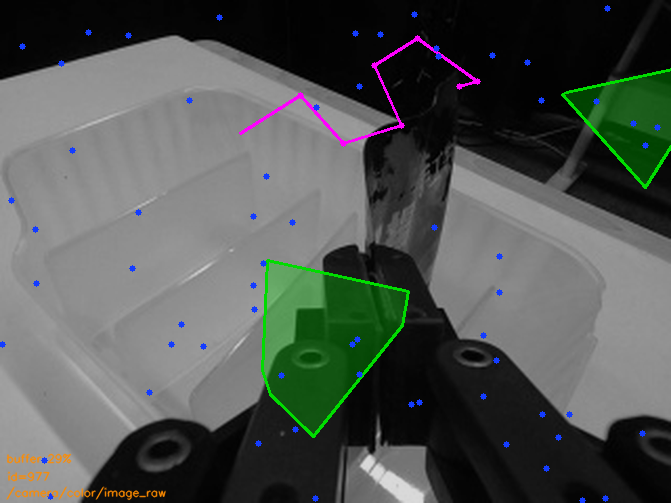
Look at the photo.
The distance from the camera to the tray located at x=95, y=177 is 9 inches.
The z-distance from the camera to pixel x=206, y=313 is 8 inches.
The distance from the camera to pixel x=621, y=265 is 13 inches.
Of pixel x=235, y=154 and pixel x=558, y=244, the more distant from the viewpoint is pixel x=235, y=154.
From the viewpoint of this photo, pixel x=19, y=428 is 8 inches away.
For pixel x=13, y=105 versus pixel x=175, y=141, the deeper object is pixel x=13, y=105.
